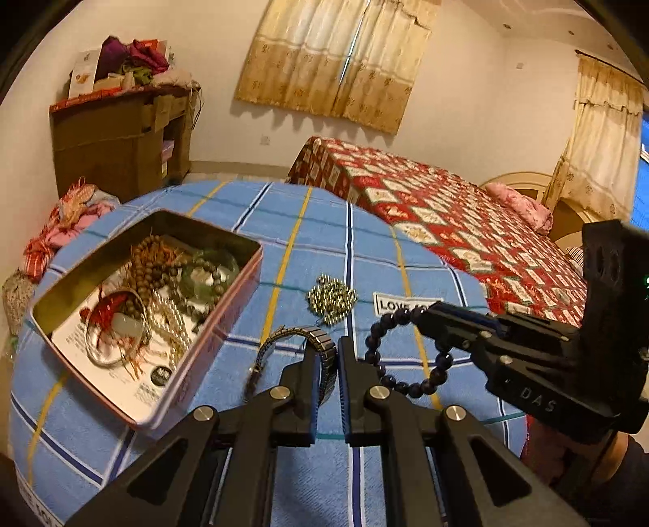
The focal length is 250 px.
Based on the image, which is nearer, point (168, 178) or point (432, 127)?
point (168, 178)

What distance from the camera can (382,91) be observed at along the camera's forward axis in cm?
170.7

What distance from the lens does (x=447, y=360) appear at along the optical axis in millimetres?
145

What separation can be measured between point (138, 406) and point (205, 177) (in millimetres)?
2169

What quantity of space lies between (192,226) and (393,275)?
0.846 ft

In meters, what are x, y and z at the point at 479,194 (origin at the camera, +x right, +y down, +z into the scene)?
(1.046, -0.585, 1.420)

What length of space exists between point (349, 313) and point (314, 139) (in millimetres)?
1208

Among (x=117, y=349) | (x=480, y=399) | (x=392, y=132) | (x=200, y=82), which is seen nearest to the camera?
(x=117, y=349)

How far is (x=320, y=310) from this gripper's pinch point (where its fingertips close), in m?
0.121

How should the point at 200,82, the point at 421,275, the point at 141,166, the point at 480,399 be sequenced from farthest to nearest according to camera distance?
the point at 200,82 → the point at 141,166 → the point at 421,275 → the point at 480,399

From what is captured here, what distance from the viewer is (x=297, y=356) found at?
0.672 feet

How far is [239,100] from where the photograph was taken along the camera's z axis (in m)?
1.573

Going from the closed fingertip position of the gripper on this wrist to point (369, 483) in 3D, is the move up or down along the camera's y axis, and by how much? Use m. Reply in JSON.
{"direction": "down", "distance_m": 0.103}

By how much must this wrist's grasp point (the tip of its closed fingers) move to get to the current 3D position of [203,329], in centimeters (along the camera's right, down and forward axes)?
(-8.1, -0.2, 1.7)

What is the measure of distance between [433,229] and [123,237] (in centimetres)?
57.5

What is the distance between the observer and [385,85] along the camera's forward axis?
167.2 cm

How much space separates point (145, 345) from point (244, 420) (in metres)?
0.156

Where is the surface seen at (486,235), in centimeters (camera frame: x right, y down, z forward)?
(51.4, -14.2, 68.1)

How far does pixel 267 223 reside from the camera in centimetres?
34.6

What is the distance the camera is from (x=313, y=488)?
11.8cm

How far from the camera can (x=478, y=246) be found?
541 millimetres

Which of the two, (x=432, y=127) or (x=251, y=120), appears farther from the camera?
(x=432, y=127)

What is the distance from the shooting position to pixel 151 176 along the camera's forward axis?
0.964m

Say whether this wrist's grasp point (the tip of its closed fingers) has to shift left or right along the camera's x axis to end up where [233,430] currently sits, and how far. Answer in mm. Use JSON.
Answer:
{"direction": "left", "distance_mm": 29}

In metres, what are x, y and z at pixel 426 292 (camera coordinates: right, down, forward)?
(0.130, 0.017, 0.310)

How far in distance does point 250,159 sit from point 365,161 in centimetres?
146.3

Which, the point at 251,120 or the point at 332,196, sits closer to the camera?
the point at 332,196
